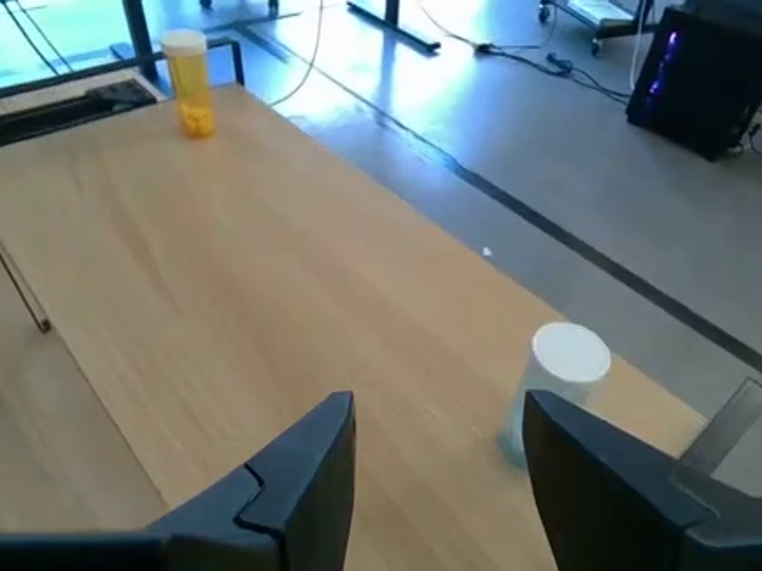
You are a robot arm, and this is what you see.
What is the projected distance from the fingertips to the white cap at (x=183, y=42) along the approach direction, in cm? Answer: 27.0
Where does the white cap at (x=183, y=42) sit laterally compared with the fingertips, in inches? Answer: left: 5.4
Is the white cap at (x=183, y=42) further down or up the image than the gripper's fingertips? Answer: up
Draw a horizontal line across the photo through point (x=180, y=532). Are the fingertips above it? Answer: yes
